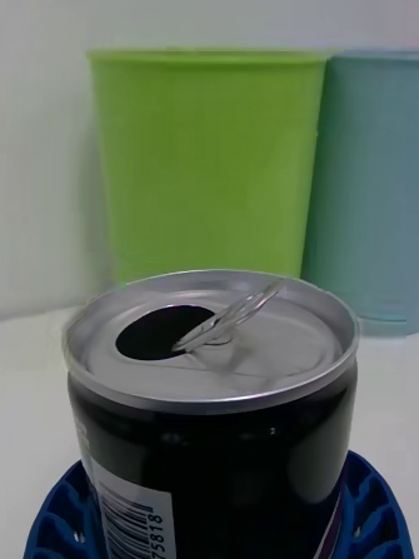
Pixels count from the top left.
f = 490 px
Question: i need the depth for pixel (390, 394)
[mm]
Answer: 351 mm

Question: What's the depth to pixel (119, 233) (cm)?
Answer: 35.1 cm

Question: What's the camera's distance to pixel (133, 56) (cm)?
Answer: 28.1 cm

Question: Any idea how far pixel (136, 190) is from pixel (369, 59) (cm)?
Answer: 18.0 cm

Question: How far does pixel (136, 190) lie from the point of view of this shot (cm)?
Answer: 31.9 cm

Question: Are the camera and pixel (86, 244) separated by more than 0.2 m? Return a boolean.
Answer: True

